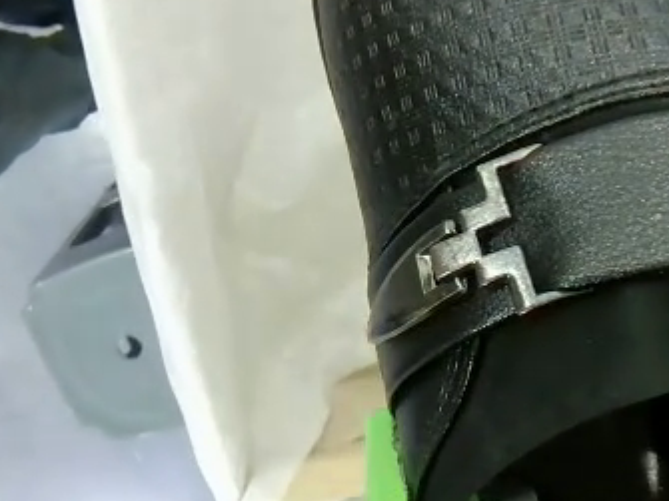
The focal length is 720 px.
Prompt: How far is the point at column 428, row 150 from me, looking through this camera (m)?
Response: 0.116 m

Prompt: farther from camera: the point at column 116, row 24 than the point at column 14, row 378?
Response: no

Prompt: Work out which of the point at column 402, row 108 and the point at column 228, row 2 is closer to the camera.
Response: the point at column 402, row 108

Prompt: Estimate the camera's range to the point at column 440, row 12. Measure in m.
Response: 0.114 m

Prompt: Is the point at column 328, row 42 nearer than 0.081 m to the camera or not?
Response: no

